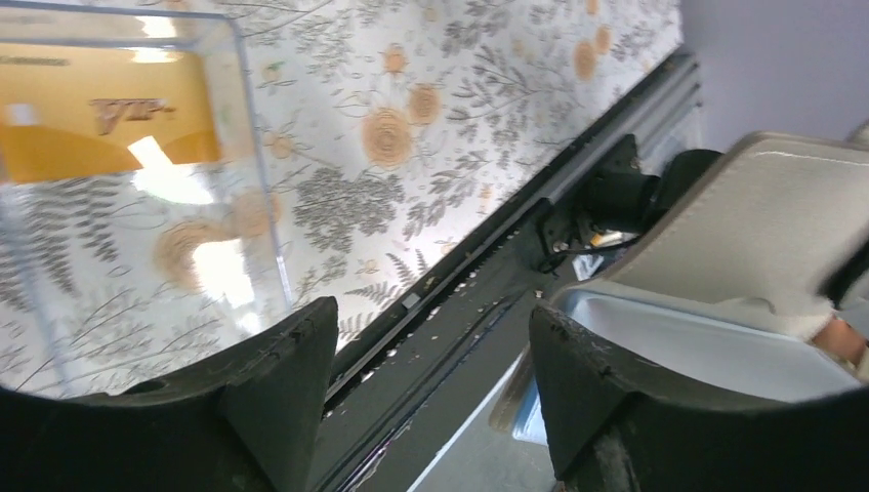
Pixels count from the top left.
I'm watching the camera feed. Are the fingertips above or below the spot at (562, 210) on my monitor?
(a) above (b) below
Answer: (b) below
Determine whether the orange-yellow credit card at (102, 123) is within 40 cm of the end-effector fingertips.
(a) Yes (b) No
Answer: (a) Yes
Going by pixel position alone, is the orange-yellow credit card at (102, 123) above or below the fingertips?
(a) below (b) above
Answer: (b) above
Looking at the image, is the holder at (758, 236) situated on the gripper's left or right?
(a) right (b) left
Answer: (a) right
